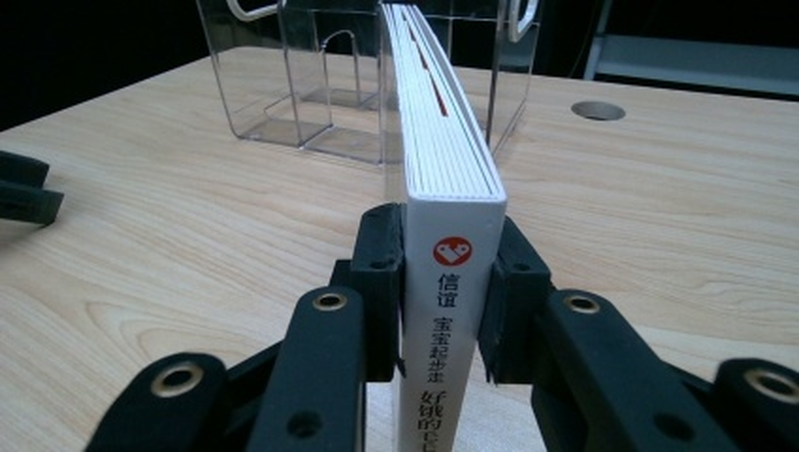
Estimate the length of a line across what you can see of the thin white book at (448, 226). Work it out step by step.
Physical span ≈ 1.7 cm
Edge pixels: (404, 228), (502, 225)
Apparent span = √((502 − 404)² + (228 − 225)²) = 98 px
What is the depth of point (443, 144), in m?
0.083
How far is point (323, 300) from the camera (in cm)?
7.2
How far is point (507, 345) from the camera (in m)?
0.078
